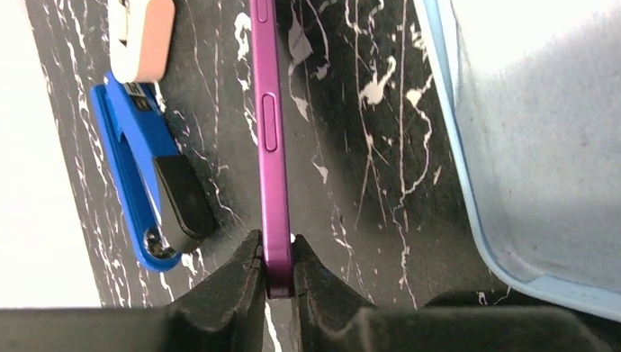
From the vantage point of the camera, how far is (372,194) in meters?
0.174

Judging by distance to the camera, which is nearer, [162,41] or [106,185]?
[162,41]

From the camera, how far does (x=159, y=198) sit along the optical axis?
0.252 m

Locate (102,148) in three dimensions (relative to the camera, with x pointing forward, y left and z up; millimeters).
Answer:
(378, 210, 28)

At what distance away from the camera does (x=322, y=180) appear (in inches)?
7.53

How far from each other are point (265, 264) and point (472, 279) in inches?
3.40

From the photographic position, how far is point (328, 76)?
18.0 centimetres

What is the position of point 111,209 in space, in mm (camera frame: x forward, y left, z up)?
(392, 209, -35)

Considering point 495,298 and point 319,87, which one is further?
point 319,87

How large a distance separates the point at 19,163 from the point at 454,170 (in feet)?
1.730

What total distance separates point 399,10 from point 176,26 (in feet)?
0.535

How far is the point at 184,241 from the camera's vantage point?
0.805 ft

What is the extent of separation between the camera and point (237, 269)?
0.101m

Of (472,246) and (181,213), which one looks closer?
(472,246)

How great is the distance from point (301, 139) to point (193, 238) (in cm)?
10.2

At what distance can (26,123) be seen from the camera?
0.479m

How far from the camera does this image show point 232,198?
244mm

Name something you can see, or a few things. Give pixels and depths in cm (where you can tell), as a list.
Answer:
- case (566, 137)
- beige block (140, 29): 24.2 cm
- purple phone (267, 119): 11.5 cm
